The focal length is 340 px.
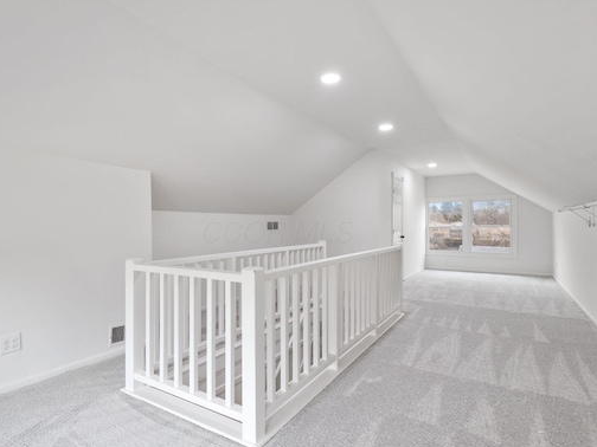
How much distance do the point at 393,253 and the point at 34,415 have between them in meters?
3.28

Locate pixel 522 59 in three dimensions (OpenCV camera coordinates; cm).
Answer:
(89, -65, 144)

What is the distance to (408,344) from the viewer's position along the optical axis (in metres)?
3.02

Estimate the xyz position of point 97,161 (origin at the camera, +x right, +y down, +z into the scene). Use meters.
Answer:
(-1.57, -0.48, 2.57)

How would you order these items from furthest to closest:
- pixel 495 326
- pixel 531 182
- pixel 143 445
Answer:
pixel 531 182
pixel 495 326
pixel 143 445

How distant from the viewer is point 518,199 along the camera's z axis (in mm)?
7275

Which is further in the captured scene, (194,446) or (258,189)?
(258,189)

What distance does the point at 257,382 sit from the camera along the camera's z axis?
5.42ft

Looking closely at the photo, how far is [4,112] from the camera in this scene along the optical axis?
1853 mm

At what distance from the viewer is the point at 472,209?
766 cm

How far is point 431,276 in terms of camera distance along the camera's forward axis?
691 cm

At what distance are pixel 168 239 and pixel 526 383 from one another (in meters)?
3.30

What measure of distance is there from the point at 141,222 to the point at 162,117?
96cm

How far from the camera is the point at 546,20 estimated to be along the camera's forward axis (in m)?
1.12

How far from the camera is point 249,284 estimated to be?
169 centimetres

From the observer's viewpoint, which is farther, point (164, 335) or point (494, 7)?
point (164, 335)

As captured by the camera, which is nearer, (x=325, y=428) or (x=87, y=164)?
(x=325, y=428)

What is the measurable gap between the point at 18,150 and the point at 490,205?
26.2 ft

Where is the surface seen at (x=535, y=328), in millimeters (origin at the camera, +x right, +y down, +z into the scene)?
(2337, 1044, 3515)

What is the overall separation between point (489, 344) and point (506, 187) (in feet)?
15.6

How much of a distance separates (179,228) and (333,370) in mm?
2312

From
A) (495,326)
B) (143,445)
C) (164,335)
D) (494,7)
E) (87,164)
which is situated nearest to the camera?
(494,7)

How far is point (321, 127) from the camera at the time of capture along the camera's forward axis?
3.93m
